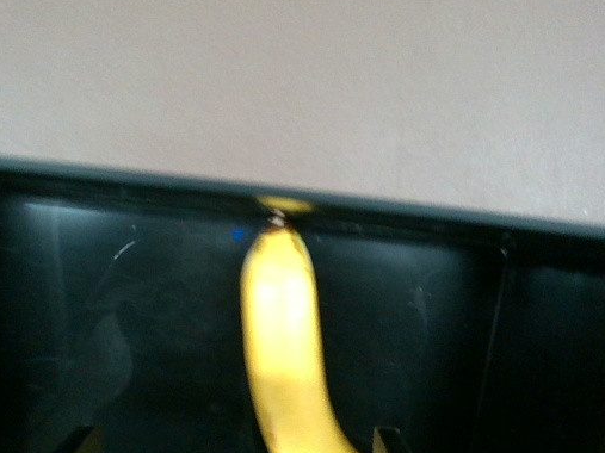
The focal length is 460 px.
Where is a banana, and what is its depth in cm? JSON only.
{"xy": [292, 382], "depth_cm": 21.9}
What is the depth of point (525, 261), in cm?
24.2
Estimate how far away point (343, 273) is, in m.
0.252
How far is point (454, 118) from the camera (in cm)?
24.3
